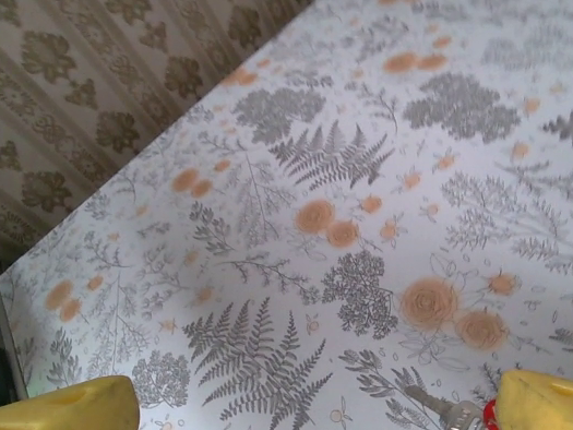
the spot at pixel (451, 320) distance from viewpoint: 29.4 cm
the spot at pixel (209, 108) minus the spot at pixel (254, 274) depth: 25.3 cm
estimated depth of the spot at pixel (274, 108): 57.5 cm
line length the spot at pixel (209, 108) to the spot at pixel (451, 320): 49.1 cm
the spot at pixel (385, 141) vs the spot at pixel (194, 50) nearer: the spot at pixel (385, 141)
camera depth of the spot at pixel (145, 9): 66.0 cm
Euclidean the spot at pixel (254, 274)–the spot at pixel (145, 9): 48.2 cm
